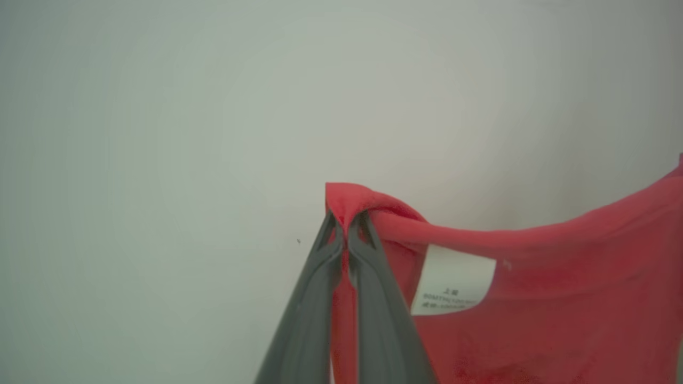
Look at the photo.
Camera distance of the surface at (x=74, y=352)? No need to be exact.
around 29 cm
From where the camera stands, is the surface at (x=151, y=47) or the surface at (x=224, y=249) closer?
the surface at (x=151, y=47)
What depth does the camera see the surface at (x=471, y=55) at? No need to be exact.
around 42 cm
how far away is the surface at (x=91, y=346) from the camera in this shot
No need to be exact.
around 30 cm
